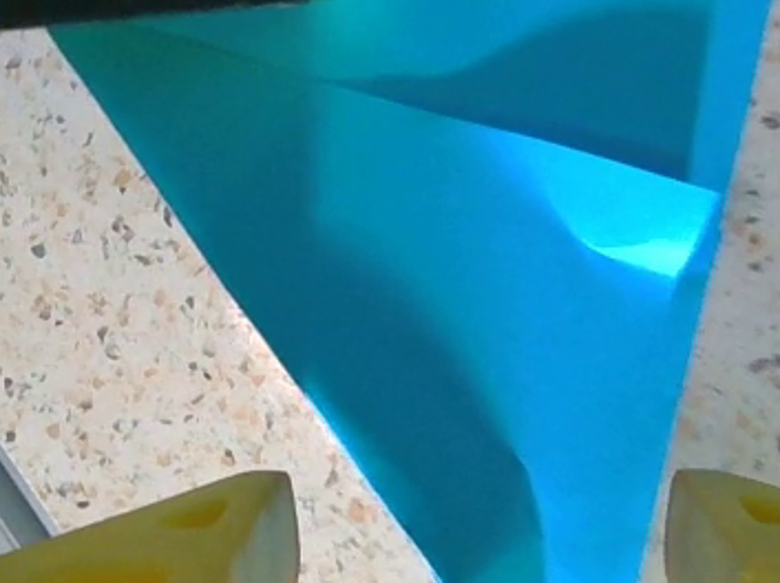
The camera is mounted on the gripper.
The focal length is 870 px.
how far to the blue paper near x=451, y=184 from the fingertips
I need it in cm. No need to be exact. 6 cm
